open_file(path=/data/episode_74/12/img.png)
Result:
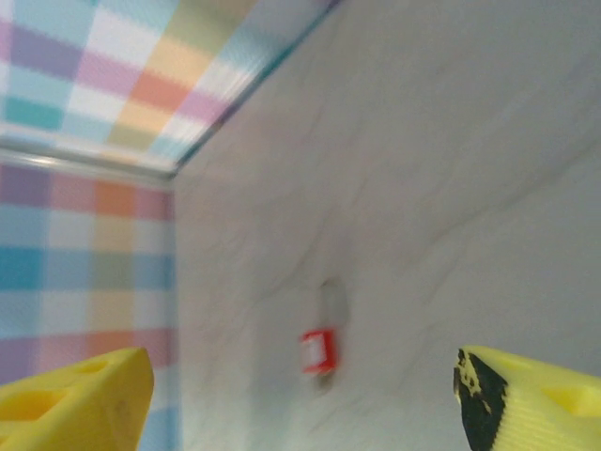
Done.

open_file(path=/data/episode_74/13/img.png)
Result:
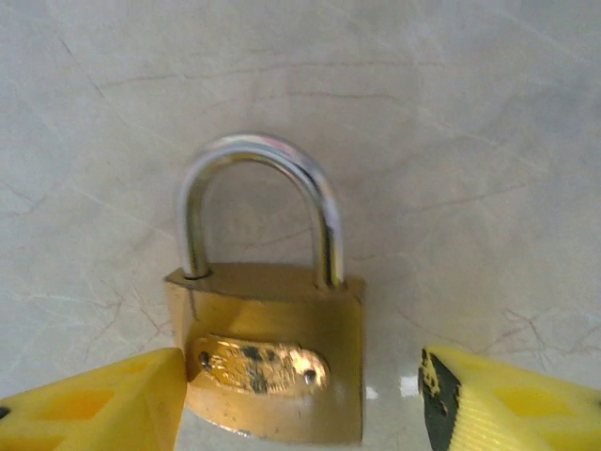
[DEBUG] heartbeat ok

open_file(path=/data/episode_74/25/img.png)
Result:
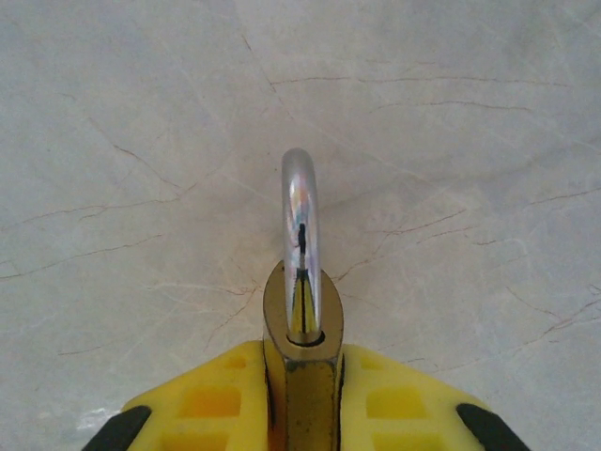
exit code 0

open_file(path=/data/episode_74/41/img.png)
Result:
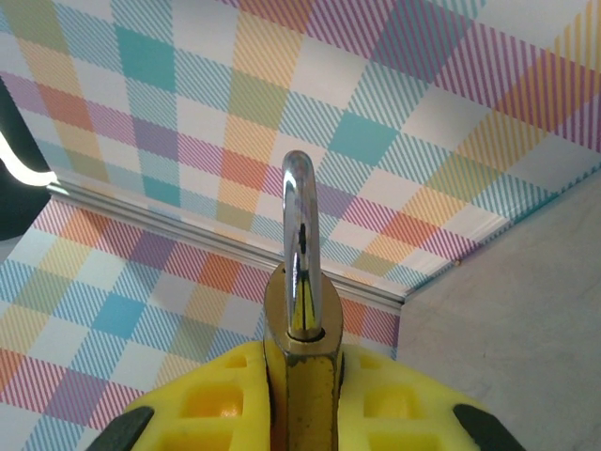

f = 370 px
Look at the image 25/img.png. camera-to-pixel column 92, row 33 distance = 9 cm.
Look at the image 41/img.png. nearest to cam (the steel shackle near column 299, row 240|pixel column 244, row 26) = The steel shackle near column 299, row 240.
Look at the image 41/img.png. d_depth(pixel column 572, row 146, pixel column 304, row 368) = 42 cm.
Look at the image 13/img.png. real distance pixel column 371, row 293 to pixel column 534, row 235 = 4 cm.
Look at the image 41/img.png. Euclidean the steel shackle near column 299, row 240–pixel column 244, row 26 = 49 cm.
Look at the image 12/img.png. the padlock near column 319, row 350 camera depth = 43 cm.
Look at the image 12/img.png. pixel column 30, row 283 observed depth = 72 cm.
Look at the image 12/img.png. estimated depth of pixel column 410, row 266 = 37 cm.
